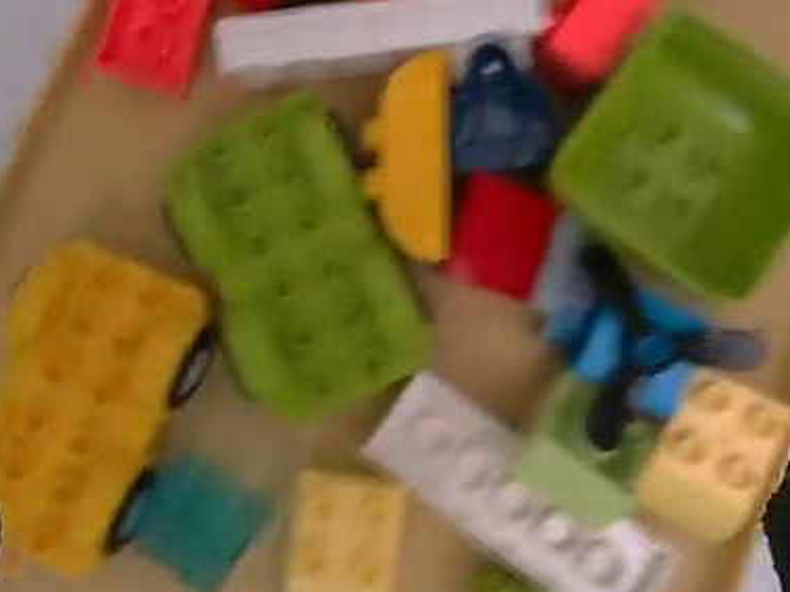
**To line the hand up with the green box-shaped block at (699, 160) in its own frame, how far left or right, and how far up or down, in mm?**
right: 100 mm, down: 24 mm

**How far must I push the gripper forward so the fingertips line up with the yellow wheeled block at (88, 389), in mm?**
around 132 mm

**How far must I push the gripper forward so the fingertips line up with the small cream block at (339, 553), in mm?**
around 105 mm

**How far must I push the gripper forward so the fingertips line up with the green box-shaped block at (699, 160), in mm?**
around 160 mm

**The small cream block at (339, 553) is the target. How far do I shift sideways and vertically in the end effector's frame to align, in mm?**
left: 11 mm, down: 131 mm

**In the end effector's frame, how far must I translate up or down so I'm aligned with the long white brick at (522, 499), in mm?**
down: 119 mm

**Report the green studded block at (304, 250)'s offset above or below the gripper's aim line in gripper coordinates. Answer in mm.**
down: 53 mm

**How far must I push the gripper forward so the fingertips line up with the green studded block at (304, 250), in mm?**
around 155 mm

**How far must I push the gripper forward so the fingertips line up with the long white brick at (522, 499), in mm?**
around 115 mm

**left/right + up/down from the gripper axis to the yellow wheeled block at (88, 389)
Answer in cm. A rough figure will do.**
left: 9 cm, down: 9 cm

